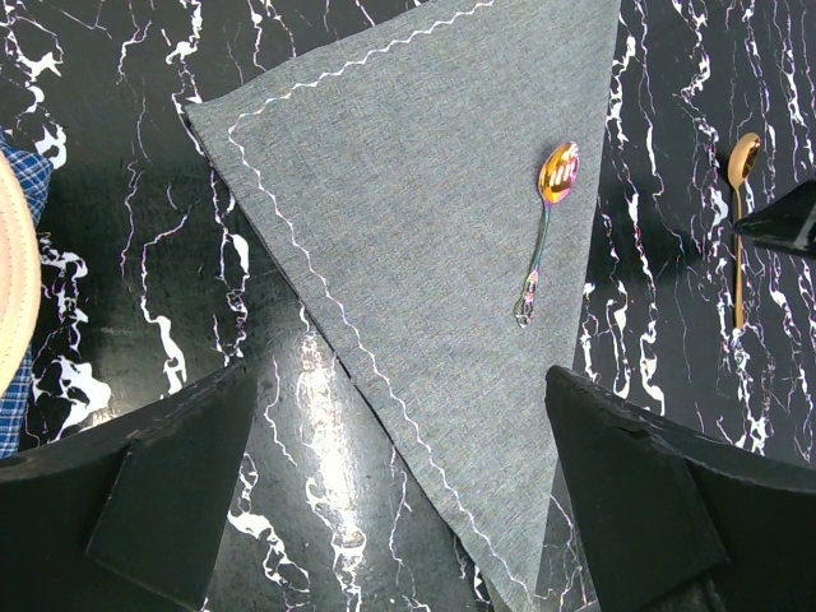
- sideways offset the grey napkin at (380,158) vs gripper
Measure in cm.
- Left: 2.2 cm.
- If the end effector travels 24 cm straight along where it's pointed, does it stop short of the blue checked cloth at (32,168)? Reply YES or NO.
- NO.
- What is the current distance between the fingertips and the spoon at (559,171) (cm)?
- Roughly 34.0 cm.
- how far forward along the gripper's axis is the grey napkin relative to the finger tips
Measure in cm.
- Roughly 25.4 cm.
